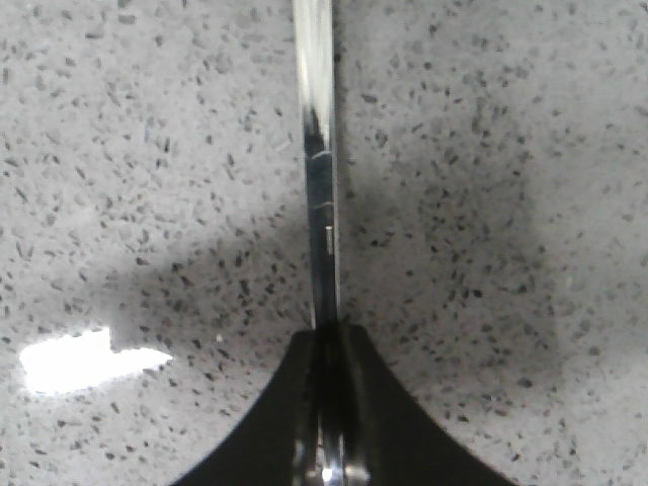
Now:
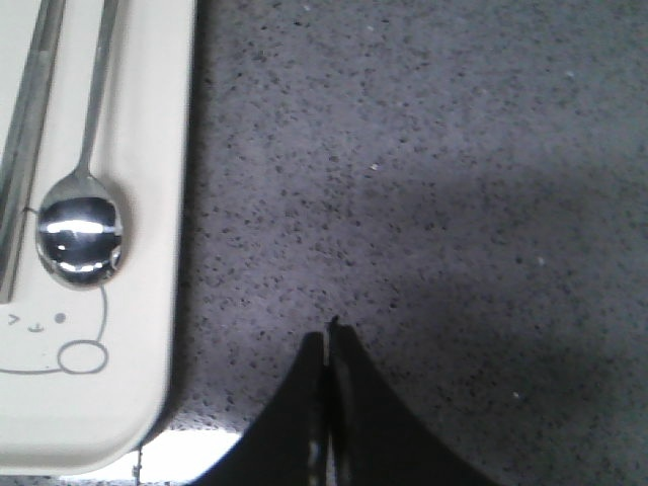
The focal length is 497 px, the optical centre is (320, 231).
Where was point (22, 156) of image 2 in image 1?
out of view
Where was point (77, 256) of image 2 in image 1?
out of view
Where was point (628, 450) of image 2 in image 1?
out of view
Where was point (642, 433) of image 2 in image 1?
out of view
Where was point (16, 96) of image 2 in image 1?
out of view
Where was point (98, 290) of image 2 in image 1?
out of view
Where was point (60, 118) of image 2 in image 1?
out of view
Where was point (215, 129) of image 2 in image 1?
out of view
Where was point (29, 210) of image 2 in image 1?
out of view
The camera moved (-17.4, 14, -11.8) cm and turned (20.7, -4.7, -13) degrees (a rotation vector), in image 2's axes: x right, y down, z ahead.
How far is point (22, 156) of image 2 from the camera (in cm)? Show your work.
Same point in image 1: out of view, so can't triangulate
Estimated depth ≈ 22.5 cm
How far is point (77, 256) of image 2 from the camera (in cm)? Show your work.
Same point in image 1: out of view, so can't triangulate
Estimated depth ≈ 20.6 cm
